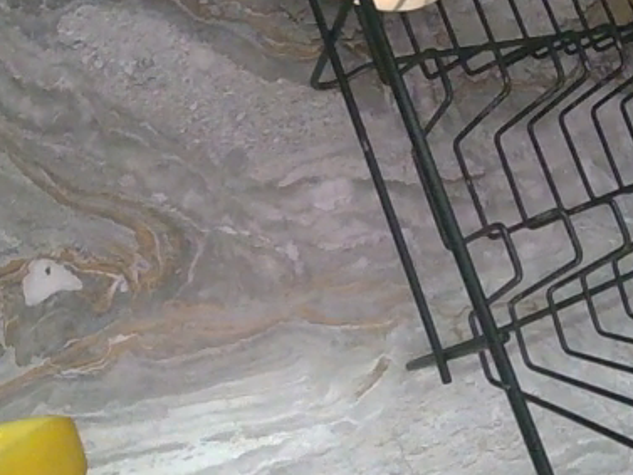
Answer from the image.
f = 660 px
[request] how far away is point column 403, row 163 from the camera in this shot
[1] 353 mm [2] 716 mm
[reply] 1
[request] how far away is point column 108, row 133 from the camera in this shot
[1] 308 mm [2] 1312 mm [3] 636 mm [4] 2706 mm
[reply] 1
[request] how far away is point column 402, row 86 from the camera in this shot
[1] 224 mm [2] 567 mm [3] 357 mm
[reply] 1
